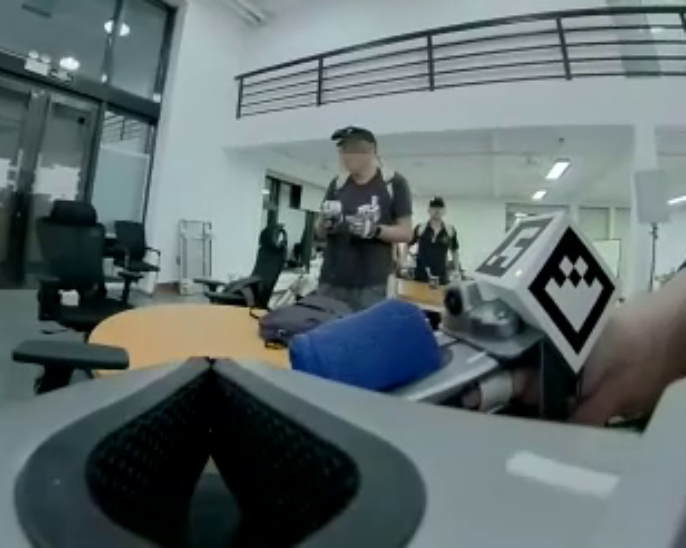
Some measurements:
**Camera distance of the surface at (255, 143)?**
14.9 ft.

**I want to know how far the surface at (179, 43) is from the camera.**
11.9 ft.

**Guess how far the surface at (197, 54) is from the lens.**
12.9 ft.

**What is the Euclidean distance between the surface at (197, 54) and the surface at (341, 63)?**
7.1 ft.

